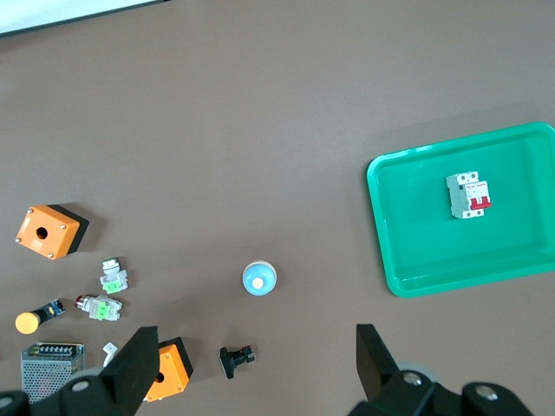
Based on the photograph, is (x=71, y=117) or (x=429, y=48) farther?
(x=71, y=117)

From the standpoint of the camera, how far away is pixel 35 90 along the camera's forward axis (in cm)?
63.2

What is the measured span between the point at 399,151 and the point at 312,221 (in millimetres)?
200

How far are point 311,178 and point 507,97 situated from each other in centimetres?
37.9

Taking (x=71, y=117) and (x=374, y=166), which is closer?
(x=374, y=166)

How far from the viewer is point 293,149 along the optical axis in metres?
0.620

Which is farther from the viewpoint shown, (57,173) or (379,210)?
(57,173)

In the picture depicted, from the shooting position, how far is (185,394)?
672 mm

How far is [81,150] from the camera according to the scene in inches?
25.12

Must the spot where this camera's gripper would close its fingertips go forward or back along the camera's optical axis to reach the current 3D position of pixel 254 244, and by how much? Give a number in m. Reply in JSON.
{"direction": "forward", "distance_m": 0.475}

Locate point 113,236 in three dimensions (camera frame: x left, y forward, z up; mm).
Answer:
(324, 650, -52)

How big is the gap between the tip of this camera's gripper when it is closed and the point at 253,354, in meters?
0.530

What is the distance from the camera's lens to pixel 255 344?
2.153 feet

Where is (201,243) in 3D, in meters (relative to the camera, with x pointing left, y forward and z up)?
(0.149, 0.644, -0.066)

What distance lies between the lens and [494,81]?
59.4 centimetres

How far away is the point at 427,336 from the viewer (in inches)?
25.16

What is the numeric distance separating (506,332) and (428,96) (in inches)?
18.42

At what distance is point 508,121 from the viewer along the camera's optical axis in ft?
1.965

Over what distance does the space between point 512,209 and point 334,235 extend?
0.328 m

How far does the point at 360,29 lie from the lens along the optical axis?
1.957 ft

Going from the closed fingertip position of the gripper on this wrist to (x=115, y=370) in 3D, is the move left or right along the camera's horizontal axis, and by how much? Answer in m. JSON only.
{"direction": "left", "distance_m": 0.045}

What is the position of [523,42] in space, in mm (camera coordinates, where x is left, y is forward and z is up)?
(-430, 587, 294)

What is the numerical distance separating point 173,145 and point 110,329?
39.0 cm

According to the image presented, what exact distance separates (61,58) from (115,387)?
2.338 feet

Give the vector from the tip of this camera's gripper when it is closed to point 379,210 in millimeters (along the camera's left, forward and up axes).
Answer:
(-191, 441, 58)
